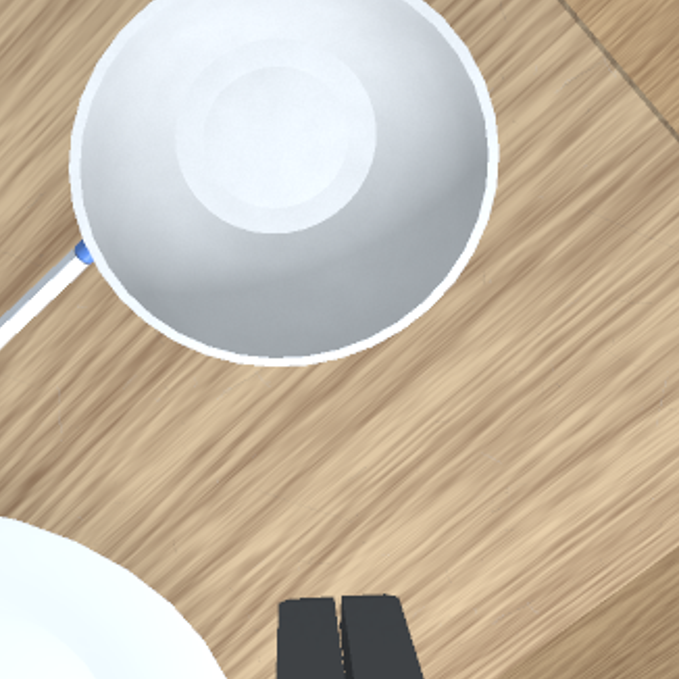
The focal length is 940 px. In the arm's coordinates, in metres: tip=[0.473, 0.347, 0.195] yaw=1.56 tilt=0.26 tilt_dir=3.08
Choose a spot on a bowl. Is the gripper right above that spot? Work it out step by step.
Bowl: pixel (284, 161)
Where the gripper would land: (254, 141)
Error right in the picture ≈ 0.009 m
Error up in the picture ≈ -0.007 m
Picture right, in the arm's axes = (cos(yaw), sin(yaw)) = (cos(1.56), sin(1.56)) = (0.011, 1.000)
Picture up, in the arm's axes = (-sin(yaw), cos(yaw)) = (-1.000, 0.011)
Move = error right * picture right + error up * picture up = 0.009 * (0.011, 1.000) + (-0.007) * (-1.000, 0.011) = (0.007, 0.009) m
Goal = tip + move = (0.473, 0.347) + (0.007, 0.009) = (0.480, 0.356) m
Distance to move = sqrt(0.007^2 + 0.009^2) = 0.011 m
Lined up (within 0.02 m)? 0.011 < 0.02, so yes
